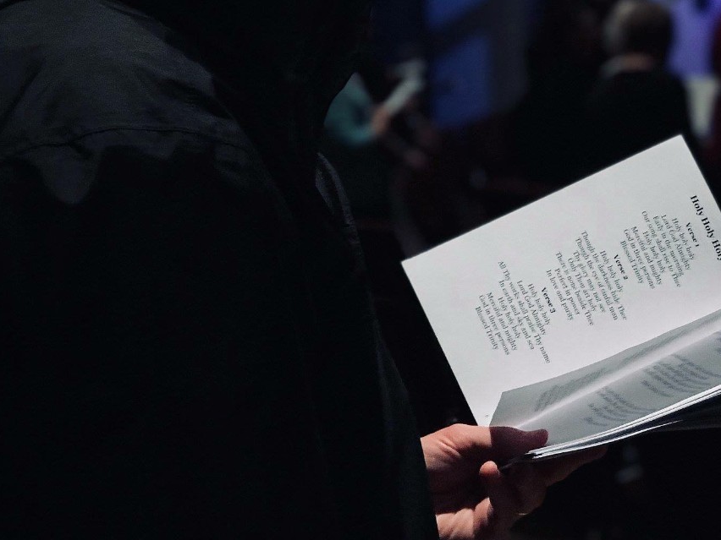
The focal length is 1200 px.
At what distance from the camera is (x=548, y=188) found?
4282 millimetres

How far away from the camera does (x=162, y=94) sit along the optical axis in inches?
26.3

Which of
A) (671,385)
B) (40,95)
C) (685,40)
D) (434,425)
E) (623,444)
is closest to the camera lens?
(40,95)

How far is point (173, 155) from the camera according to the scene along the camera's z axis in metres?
0.65

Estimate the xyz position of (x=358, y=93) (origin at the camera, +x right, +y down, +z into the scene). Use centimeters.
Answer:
(-1, -73, 501)

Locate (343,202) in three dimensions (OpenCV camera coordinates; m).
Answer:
(-0.01, -0.06, 1.04)

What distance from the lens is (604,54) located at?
495 centimetres

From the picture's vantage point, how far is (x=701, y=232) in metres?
1.09

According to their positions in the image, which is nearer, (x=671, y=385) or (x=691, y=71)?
(x=671, y=385)

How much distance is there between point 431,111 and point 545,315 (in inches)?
284

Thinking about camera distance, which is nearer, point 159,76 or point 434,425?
point 159,76

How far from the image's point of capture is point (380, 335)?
2.72 ft

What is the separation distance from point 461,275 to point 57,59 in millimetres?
532

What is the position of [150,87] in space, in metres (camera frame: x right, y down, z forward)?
(-0.12, -0.10, 0.67)

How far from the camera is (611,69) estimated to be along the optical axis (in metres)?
4.22

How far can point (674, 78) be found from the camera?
402 centimetres

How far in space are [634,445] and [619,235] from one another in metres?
2.39

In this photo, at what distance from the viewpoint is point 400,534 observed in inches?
30.1

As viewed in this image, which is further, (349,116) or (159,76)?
(349,116)

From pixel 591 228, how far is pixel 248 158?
1.66 feet

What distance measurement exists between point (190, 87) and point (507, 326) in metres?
0.49

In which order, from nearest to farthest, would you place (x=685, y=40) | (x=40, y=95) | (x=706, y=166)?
(x=40, y=95) → (x=706, y=166) → (x=685, y=40)

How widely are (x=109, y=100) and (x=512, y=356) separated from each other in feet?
1.77
